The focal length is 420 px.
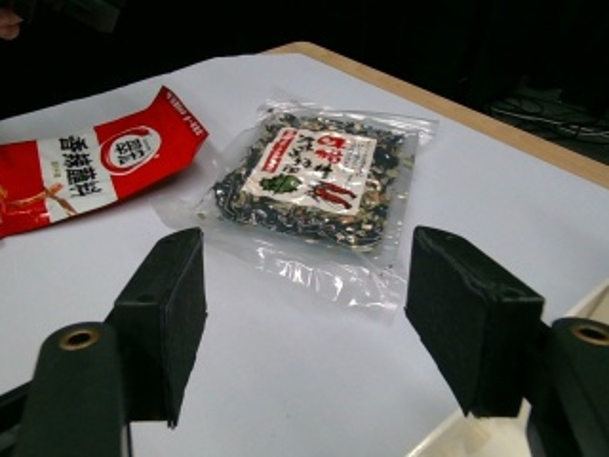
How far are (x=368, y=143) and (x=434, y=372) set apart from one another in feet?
0.764

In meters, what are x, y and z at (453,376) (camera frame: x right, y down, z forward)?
(0.029, 0.029, 0.083)

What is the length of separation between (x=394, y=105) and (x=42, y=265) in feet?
1.347

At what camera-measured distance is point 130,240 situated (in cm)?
32.9

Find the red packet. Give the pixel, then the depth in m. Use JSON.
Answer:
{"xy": [78, 166], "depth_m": 0.390}

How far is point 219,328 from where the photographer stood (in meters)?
0.273

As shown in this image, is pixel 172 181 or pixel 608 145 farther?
pixel 608 145

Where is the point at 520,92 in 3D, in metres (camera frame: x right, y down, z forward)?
(1.014, -0.644, 2.031)

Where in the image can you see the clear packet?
(316,179)

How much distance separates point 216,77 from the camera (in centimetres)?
56.0

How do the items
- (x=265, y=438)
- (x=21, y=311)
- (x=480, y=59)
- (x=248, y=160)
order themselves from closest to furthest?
(x=265, y=438) → (x=21, y=311) → (x=248, y=160) → (x=480, y=59)

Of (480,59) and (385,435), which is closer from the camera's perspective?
(385,435)

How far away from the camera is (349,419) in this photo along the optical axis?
0.764 feet

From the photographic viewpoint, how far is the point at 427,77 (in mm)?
1633

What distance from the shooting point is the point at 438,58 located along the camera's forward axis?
5.124 ft

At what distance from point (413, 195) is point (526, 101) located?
1.913 metres

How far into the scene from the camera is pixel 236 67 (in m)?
0.586

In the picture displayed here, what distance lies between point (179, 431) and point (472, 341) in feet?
0.656

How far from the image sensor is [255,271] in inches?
12.15
